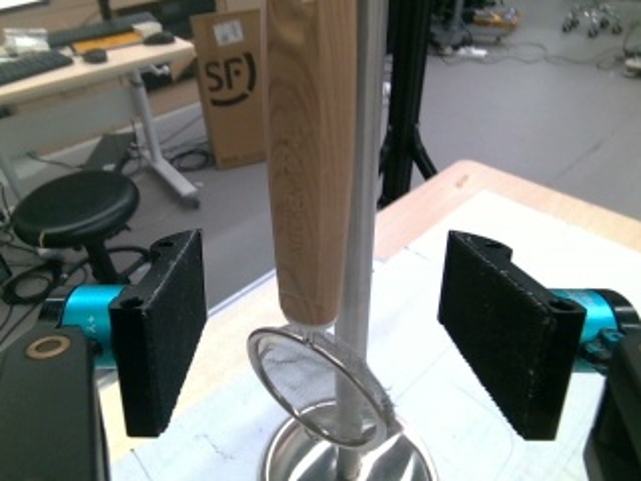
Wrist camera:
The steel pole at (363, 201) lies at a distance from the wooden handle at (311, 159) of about 7.6 cm.
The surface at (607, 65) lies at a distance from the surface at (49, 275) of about 336.6 cm.
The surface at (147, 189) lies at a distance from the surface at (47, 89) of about 74.3 cm.
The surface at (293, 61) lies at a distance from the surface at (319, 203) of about 3.7 cm.
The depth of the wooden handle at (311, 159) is 11.1 cm.
